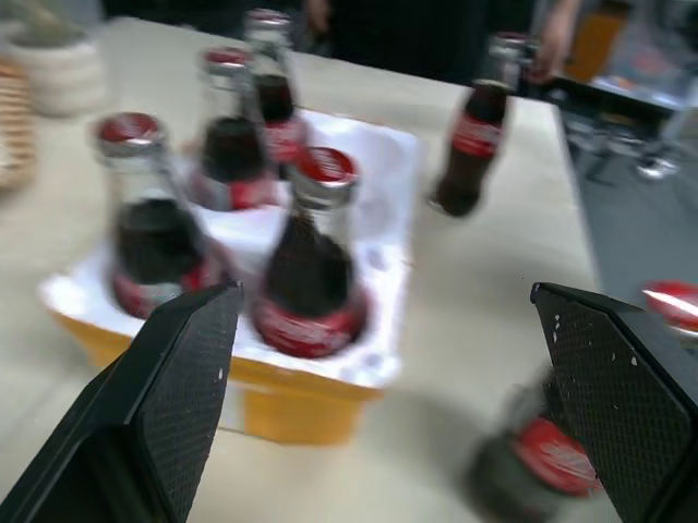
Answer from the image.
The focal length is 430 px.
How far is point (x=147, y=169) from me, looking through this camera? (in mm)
179 millimeters
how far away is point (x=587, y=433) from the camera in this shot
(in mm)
80 millimeters
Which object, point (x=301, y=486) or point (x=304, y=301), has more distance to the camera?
point (x=301, y=486)
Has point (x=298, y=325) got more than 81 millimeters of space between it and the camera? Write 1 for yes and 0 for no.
1
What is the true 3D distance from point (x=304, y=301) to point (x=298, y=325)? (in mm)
14 millimeters
